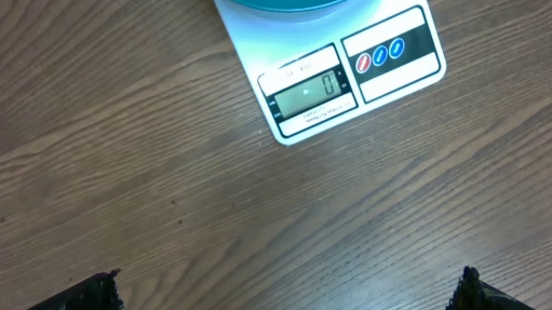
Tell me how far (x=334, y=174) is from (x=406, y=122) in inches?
3.04

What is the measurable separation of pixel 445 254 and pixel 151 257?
27.1cm

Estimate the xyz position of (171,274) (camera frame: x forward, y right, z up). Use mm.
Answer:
(329, -98, -113)

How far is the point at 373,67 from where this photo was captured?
283mm

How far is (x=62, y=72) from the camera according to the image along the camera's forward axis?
0.32 metres

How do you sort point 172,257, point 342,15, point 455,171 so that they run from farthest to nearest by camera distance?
point 172,257 > point 455,171 > point 342,15

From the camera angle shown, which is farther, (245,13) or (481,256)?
(481,256)

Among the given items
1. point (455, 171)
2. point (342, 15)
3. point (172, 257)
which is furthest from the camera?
point (172, 257)

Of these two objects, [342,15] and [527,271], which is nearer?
[342,15]

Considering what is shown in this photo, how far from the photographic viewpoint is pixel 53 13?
0.32 m

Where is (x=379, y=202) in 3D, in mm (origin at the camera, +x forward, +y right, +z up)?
(309, 93, -43)

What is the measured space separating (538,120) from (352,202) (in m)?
0.17

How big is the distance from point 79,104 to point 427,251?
1.115 ft

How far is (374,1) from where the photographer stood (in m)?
0.27

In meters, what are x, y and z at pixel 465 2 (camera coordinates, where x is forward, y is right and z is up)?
(0.290, 0.158, 0.127)

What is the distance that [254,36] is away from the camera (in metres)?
0.28

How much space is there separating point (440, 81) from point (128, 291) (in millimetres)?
343

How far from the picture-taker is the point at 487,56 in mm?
292

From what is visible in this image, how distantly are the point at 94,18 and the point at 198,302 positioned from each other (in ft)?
0.89

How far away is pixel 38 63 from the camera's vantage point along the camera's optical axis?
0.32 metres

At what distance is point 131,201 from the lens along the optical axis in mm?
325

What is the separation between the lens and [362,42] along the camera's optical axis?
11.01 inches
